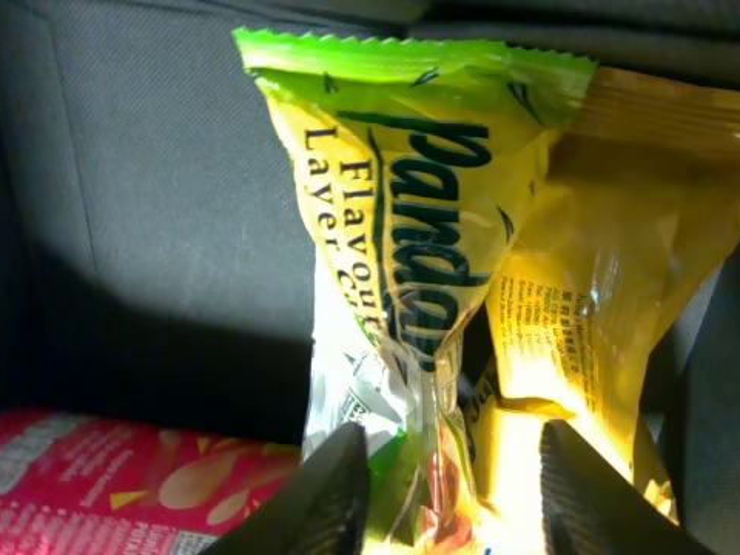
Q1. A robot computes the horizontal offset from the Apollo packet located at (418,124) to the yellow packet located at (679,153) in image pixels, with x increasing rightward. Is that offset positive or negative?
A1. Positive.

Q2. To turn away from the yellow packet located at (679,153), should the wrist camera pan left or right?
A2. Left.

